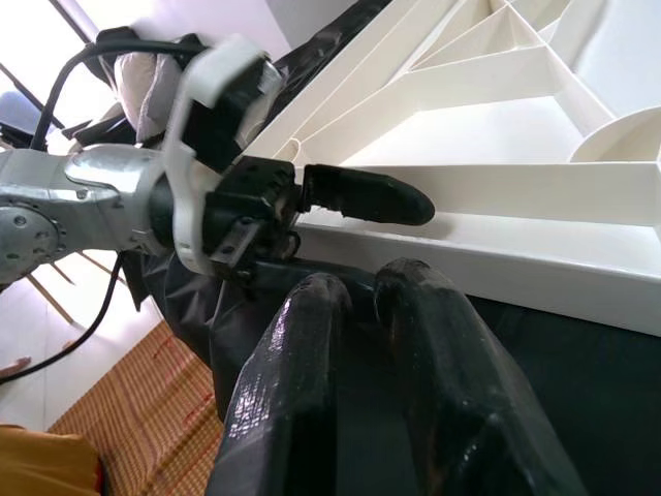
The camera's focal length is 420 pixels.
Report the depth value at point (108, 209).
~21.9 cm.
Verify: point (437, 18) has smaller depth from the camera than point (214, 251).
No.
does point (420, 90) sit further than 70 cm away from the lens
No.
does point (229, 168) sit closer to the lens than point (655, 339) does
No.
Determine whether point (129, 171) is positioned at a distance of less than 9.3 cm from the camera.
No.
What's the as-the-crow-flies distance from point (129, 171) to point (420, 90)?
~21.7 cm.
